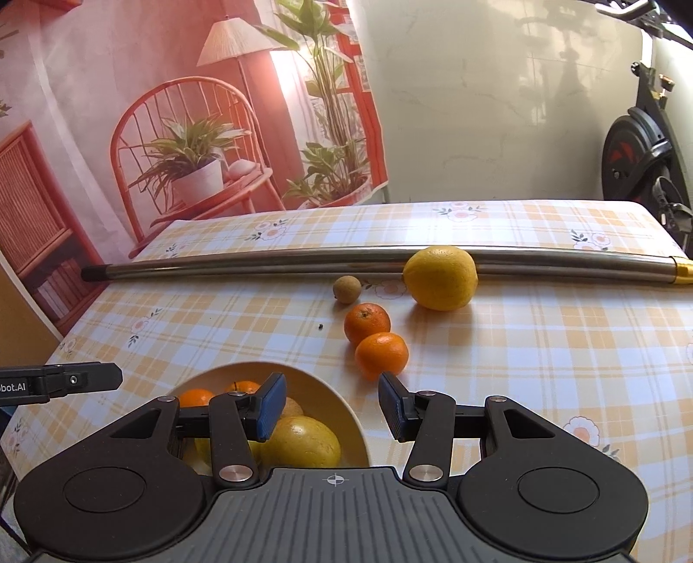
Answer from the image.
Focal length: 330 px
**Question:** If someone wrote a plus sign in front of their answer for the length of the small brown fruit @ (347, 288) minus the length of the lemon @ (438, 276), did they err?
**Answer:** yes

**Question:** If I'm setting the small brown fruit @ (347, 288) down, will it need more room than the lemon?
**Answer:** no

